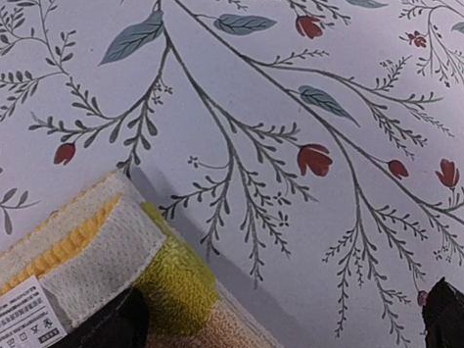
Which half of the picture (left or right) would you mask so that the white label at column 19, row 323 stays visible? -> right
To push the white label at column 19, row 323 away from the gripper, which side of it should your hand go on, right or left, as seen from the camera? -> right
